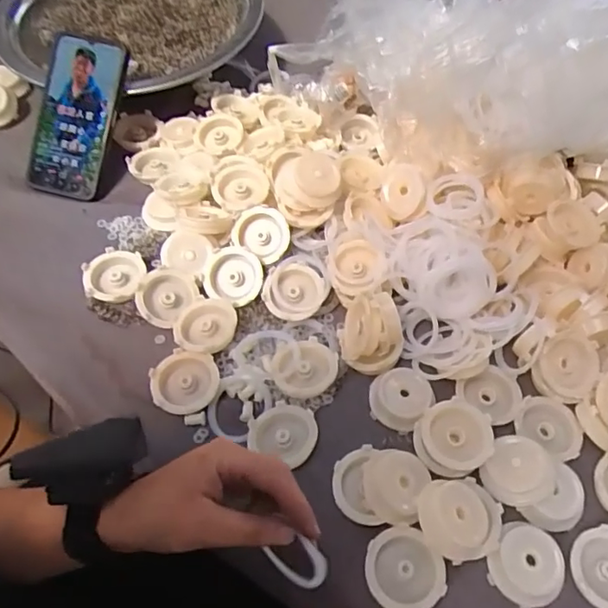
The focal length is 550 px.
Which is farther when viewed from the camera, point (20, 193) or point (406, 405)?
point (20, 193)

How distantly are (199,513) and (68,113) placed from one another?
17.84 inches

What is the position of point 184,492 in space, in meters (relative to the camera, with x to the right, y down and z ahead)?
(-0.068, 0.107, 0.317)

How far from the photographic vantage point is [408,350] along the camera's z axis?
463 millimetres

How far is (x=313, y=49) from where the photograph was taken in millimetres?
574

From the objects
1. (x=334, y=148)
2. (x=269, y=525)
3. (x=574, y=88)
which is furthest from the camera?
(x=334, y=148)

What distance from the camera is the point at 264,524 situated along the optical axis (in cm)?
32.2

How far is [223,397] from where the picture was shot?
18.29 inches

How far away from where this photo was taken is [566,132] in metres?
0.498

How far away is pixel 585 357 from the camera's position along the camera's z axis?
1.470 ft

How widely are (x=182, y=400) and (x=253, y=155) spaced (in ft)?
0.890

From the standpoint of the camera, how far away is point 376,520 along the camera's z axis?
38.8 centimetres

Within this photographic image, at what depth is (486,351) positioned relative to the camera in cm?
43.7

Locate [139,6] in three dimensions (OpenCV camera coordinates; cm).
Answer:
(-19.7, -35.8, 67.5)

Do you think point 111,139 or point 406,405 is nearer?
point 406,405

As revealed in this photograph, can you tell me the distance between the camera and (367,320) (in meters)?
0.434

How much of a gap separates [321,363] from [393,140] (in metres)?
0.244

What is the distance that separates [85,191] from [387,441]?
39.8 cm

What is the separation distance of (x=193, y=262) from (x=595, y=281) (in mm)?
369

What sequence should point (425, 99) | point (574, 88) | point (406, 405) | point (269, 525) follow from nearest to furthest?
point (269, 525) → point (406, 405) → point (574, 88) → point (425, 99)

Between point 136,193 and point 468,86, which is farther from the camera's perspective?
point 136,193

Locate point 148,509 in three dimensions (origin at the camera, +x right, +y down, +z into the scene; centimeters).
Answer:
(-8.8, 11.8, 32.1)

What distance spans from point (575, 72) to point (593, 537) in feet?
1.281
